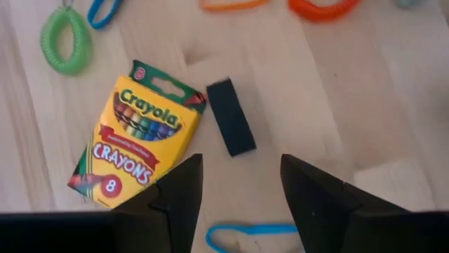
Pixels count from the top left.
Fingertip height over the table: 6.3 cm
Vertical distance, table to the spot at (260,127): 0.0 cm
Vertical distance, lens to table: 17.4 cm
